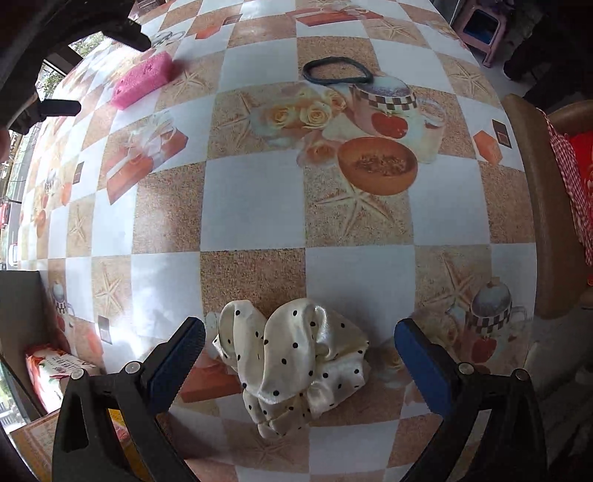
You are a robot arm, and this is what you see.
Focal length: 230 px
Operator: what depth is point (x=480, y=195) at
I need it in millimeters.
Robot: 121 mm
Operator: At what distance from the camera does point (x=373, y=130) appear in millimeters?
Robot: 129 mm
Operator: How far away from the viewer does point (x=421, y=429) sit in millimeters?
Robot: 119 mm
Operator: Quick sanity check: point (x=301, y=206) more than 96 mm out from the camera? Return a boolean.
Robot: True
Operator: Compute the depth of point (x=336, y=202) in camera coordinates. I need it in millimeters.
Robot: 131 mm
Operator: Could you tell me how far apart point (x=148, y=282) and point (x=301, y=206) really are in millimeters?
Robot: 121 mm
